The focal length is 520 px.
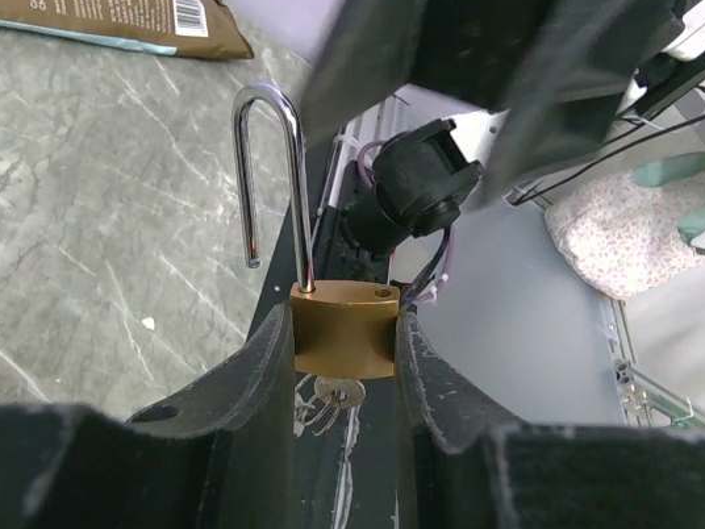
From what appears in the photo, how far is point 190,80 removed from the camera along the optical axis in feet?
1.70

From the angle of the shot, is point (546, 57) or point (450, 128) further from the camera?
point (450, 128)

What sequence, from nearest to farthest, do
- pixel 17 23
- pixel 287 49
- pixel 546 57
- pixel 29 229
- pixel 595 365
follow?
1. pixel 546 57
2. pixel 29 229
3. pixel 17 23
4. pixel 287 49
5. pixel 595 365

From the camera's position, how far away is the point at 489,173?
12.0 cm

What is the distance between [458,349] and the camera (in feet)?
1.82

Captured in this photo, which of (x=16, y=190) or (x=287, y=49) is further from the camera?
(x=287, y=49)

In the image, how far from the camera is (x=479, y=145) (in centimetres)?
44.8

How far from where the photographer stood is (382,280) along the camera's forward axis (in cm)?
52.7

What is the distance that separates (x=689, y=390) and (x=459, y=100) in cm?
161.2

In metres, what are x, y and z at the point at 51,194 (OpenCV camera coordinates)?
(-0.218, -0.051, 0.381)

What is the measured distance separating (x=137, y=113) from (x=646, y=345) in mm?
1359

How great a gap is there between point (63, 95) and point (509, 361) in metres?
0.52

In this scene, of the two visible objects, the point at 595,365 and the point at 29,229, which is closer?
the point at 29,229

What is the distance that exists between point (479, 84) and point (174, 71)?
414 mm

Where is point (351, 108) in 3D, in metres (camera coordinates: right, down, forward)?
(0.000, -0.046, 0.153)

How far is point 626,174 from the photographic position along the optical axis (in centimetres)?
73.4

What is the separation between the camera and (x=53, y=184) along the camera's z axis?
384 mm

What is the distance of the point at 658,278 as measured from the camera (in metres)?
0.78

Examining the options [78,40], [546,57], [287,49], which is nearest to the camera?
[546,57]

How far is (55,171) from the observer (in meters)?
0.39

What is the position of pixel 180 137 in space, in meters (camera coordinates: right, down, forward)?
(-0.157, -0.117, 0.477)

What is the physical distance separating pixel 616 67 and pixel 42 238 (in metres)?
0.36
